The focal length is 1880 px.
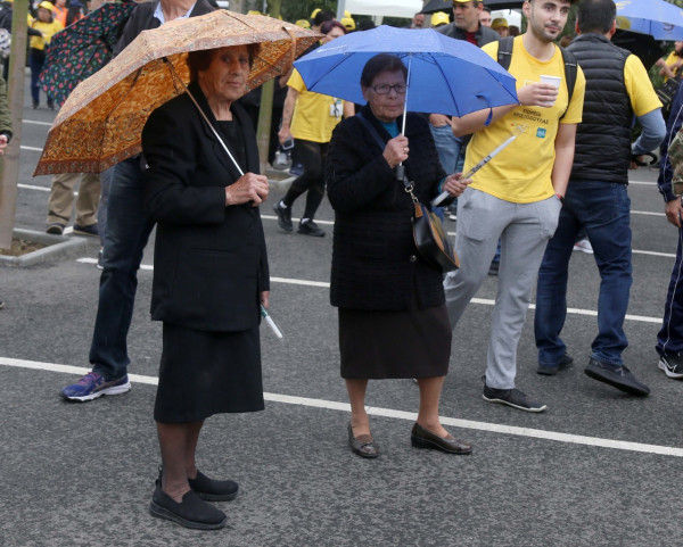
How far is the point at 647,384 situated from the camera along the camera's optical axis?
10446 millimetres

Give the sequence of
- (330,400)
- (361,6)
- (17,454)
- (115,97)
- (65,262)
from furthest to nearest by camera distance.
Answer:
1. (361,6)
2. (65,262)
3. (330,400)
4. (17,454)
5. (115,97)

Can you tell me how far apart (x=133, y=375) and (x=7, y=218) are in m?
4.61

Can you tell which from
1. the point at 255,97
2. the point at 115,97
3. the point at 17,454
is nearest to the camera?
the point at 115,97

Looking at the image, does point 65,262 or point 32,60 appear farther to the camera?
point 32,60

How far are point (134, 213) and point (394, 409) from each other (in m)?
1.65

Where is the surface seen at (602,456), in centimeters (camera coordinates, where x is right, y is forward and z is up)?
(116, 835, -81)

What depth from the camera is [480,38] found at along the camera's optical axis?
1602 cm

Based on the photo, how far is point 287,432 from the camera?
8455mm

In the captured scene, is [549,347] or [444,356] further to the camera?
[549,347]

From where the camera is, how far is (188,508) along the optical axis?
6.71m

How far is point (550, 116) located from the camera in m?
8.98

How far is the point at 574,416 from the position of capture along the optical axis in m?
9.32

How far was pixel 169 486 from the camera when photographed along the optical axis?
679cm

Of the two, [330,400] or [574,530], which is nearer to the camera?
[574,530]

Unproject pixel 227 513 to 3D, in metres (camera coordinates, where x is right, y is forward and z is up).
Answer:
(-0.42, 6.93, -0.88)

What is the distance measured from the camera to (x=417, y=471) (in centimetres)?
786

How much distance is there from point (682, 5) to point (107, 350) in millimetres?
21914

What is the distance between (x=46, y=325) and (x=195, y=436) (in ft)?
14.2

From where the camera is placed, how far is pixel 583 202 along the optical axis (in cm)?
1012

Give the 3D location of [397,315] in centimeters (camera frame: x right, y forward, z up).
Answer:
(24, 803, -18)

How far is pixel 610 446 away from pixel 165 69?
320cm

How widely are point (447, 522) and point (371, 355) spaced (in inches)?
49.4
